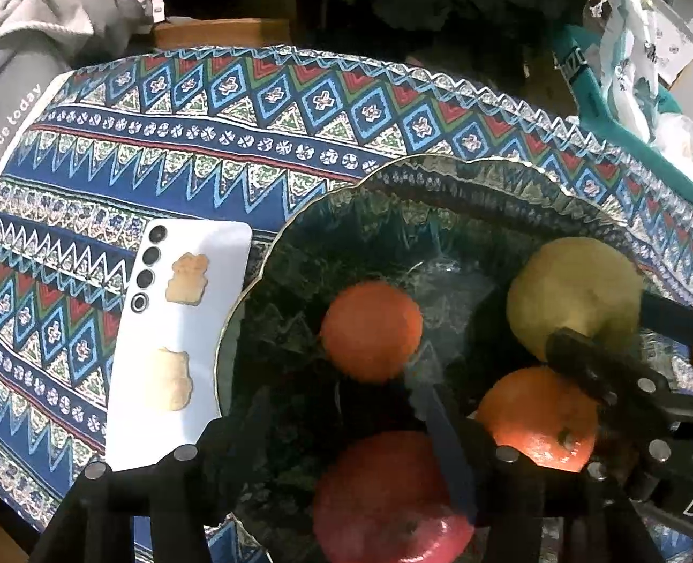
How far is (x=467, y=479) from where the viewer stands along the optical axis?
0.07m

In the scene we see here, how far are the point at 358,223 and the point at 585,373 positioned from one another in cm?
14.4

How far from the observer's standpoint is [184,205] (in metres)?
0.19

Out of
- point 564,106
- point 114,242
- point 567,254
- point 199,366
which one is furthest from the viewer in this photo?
point 564,106

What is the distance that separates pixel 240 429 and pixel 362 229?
0.14 m

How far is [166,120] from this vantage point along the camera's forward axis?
0.20 m

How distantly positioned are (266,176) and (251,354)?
0.364 ft

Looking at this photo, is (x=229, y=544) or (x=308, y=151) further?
(x=308, y=151)

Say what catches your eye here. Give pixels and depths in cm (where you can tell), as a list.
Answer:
- white phone [181,338]: 15.9 cm
- red apple [390,510]: 9.0 cm
- glass bowl [251,290]
- yellow-green pear [578,290]: 10.9 cm

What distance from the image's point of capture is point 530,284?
0.13 m

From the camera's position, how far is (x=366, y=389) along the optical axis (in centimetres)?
16.8

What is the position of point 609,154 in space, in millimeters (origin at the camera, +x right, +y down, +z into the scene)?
(225, -114, 200)

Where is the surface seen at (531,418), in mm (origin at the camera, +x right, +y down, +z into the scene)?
(76, 55, 111)

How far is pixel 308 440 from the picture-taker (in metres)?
0.16

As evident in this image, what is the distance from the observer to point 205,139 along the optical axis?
197 mm

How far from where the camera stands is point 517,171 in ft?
0.50

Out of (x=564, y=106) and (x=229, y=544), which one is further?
(x=564, y=106)

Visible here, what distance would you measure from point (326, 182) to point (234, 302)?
93 mm
